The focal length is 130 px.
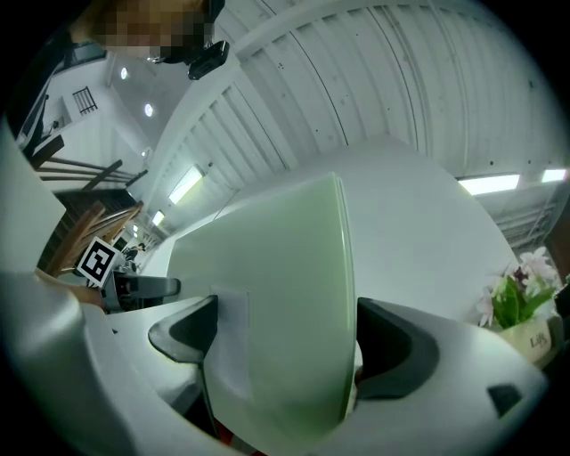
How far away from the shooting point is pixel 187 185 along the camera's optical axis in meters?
1.627

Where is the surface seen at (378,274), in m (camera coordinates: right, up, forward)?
(0.256, -0.130, 0.316)

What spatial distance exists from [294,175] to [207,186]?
5.382 feet

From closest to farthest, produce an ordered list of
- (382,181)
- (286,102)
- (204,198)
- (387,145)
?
(382,181) → (387,145) → (286,102) → (204,198)

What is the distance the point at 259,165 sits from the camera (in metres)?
1.617

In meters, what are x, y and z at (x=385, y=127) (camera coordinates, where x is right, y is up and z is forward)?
(0.994, 0.992, 0.966)

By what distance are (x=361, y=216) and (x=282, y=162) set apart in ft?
4.313

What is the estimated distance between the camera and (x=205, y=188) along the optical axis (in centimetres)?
208.0

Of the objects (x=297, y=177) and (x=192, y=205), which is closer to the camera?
(x=297, y=177)

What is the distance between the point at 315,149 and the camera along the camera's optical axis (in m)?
1.335

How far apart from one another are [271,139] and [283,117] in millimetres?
283

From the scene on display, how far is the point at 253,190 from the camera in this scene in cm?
152.1

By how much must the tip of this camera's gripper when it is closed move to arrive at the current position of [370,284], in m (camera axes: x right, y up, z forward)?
(0.236, -0.101, 0.205)

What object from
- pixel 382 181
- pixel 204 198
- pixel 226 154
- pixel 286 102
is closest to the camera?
pixel 382 181

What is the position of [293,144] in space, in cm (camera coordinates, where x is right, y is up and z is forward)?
(8.9, 87.2, 128.1)

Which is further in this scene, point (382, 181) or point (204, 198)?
point (204, 198)

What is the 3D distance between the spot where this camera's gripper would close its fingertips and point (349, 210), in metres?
0.545

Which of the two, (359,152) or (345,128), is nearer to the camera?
(359,152)

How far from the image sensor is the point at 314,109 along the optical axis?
1049 mm

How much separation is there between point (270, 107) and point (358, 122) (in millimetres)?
861

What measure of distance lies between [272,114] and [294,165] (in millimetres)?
534

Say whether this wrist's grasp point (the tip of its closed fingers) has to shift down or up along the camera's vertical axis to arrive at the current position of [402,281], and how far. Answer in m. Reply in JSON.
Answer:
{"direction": "down", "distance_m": 0.086}

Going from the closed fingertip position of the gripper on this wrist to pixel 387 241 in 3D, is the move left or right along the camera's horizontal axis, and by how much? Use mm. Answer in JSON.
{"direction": "right", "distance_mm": 332}

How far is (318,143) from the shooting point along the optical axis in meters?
1.286

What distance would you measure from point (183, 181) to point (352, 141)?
2.194 meters

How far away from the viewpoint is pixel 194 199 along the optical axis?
7.729ft

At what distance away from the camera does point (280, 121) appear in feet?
3.708
